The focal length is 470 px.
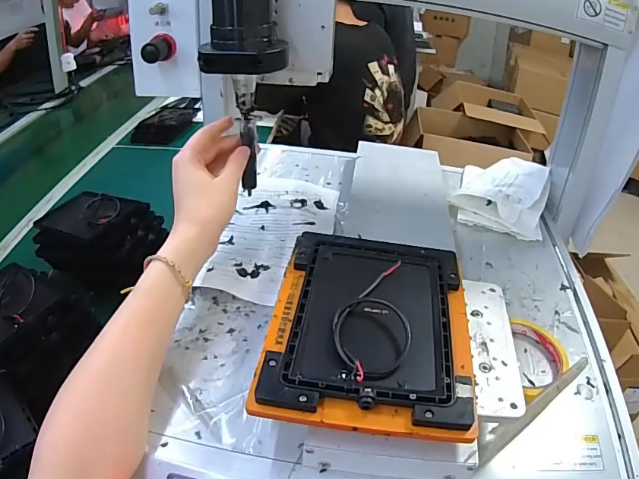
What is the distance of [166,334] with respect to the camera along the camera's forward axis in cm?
34.1

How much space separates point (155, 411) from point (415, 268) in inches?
9.56

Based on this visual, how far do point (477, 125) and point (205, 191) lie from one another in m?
2.020

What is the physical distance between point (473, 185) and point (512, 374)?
14.22 inches

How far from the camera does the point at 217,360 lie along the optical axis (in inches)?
14.68

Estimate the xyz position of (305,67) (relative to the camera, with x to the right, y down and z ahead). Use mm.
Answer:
(-13, -171, 441)

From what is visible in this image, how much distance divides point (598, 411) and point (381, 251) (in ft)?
0.821

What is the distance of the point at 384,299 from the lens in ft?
1.180

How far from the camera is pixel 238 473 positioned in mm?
292

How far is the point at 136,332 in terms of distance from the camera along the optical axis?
313 millimetres

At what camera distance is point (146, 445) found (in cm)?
29.8

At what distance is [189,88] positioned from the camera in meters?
0.558

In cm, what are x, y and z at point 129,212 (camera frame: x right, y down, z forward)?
(-27.6, -4.2, 64.2)

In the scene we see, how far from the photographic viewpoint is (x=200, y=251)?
1.217 ft

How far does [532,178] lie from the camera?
627 millimetres

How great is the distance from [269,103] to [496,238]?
89.6 cm

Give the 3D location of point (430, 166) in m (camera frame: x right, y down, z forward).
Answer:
(0.157, -0.104, 0.642)
